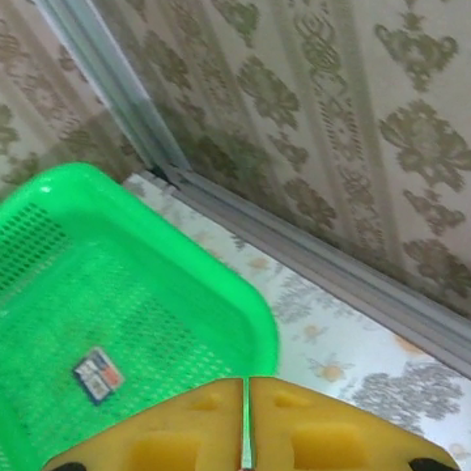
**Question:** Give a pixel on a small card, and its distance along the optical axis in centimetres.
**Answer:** 94,373, 48cm

